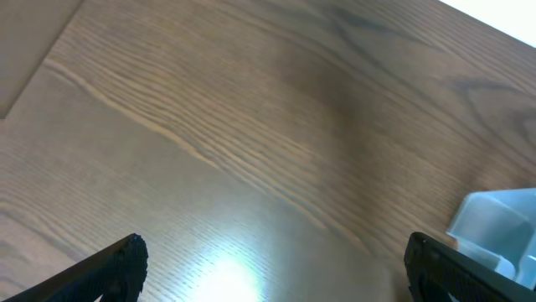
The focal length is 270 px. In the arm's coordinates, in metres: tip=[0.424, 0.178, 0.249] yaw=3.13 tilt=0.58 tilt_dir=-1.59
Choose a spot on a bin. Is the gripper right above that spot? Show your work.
Bin: pixel (502, 221)
Where the gripper would land: (267, 203)
Gap right in the image ≈ 0.292 m
Gap up in the image ≈ -0.021 m
Image right, in the arm's axes = (cos(yaw), sin(yaw)) = (cos(3.13), sin(3.13)) = (-1.000, 0.012)
Image up, in the arm's axes = (-sin(yaw), cos(yaw)) = (-0.012, -1.000)
Move = gap right × image right + gap up × image up = 0.292 × (-1.000, 0.012) + (-0.021) × (-0.012, -1.000) = (-0.292, 0.025) m
Goal = tip + move = (0.424, 0.178) + (-0.292, 0.025) = (0.132, 0.203) m
Distance to move = √((-0.292)² + 0.025²) = 0.293 m
Lined up (within 0.02 m)? 0.293 ≥ 0.02, so no
